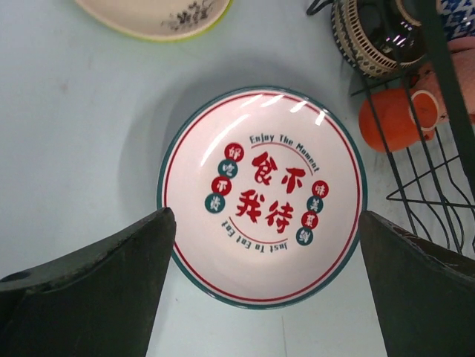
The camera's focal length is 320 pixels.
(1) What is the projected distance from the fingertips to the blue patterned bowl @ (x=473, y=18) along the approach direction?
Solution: roughly 27.1 centimetres
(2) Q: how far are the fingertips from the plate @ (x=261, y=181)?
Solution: roughly 15.5 centimetres
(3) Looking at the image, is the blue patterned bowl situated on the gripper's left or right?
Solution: right
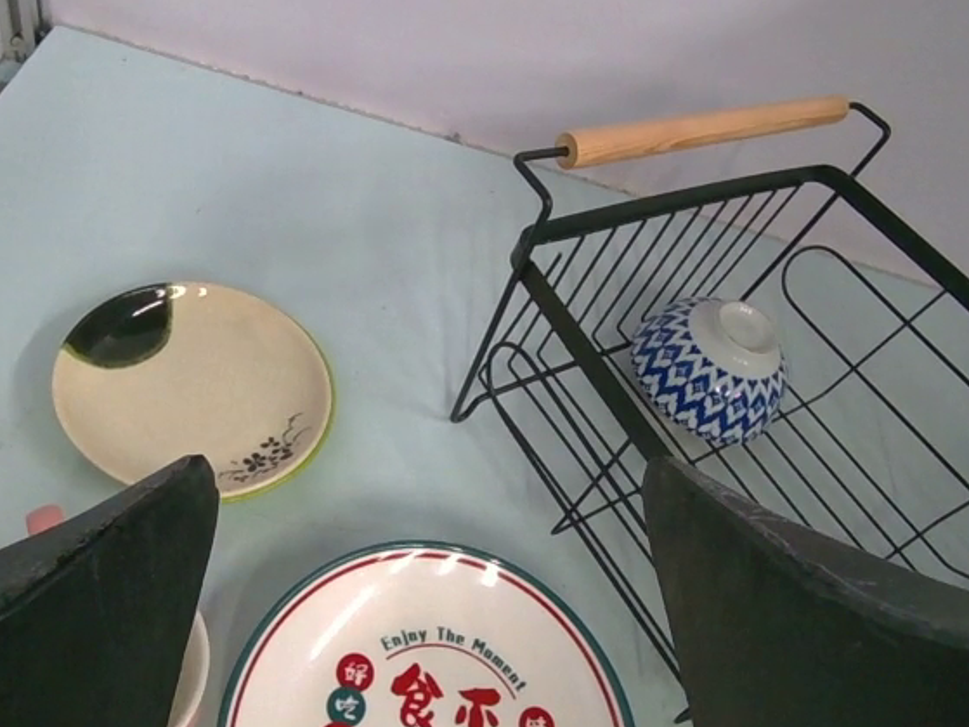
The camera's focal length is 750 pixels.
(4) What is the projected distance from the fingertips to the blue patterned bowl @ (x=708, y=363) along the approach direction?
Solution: roughly 24.3 centimetres
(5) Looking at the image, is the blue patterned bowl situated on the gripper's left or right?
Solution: right
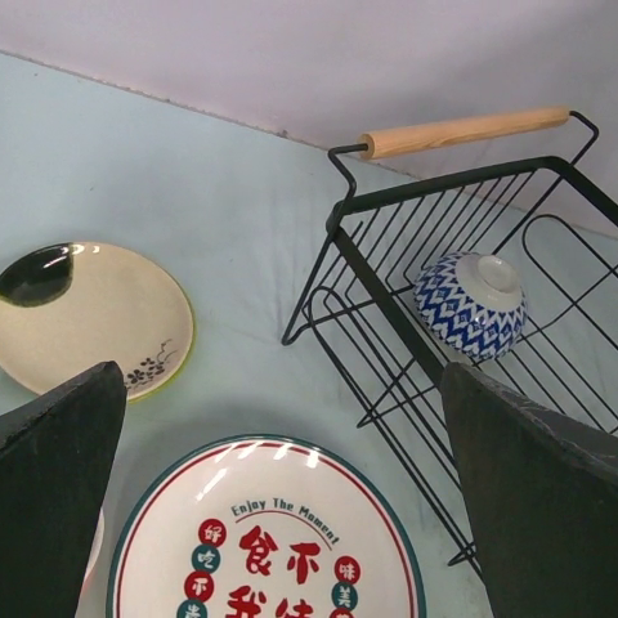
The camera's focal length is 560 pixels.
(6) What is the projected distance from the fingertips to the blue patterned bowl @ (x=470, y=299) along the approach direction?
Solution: roughly 24.5 centimetres
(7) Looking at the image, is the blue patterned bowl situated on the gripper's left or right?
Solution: right
